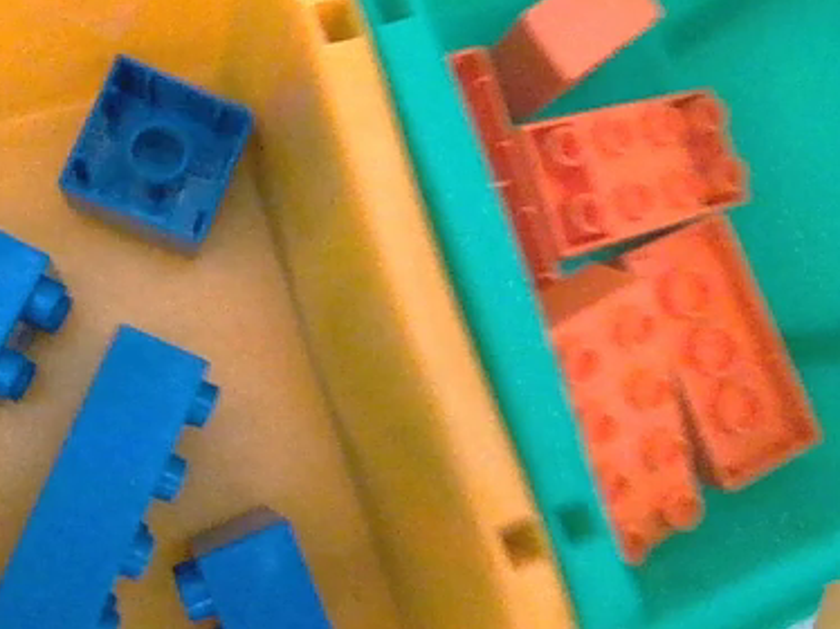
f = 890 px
**Determine whether the orange brick at pixel [594, 14] is down or up from the small orange lego at pixel [614, 340] in the image.
(A) up
(B) down**
A

**in this photo, which way does the orange brick at pixel [594, 14] have to slide to end up at the blue square brick at pixel [160, 144]: right or left?
(A) right
(B) left**
B

**Pick the blue square brick at pixel [160, 144] as your reference: is the small orange lego at pixel [614, 340] to the left or to the right in the frame?
(A) left
(B) right**
B

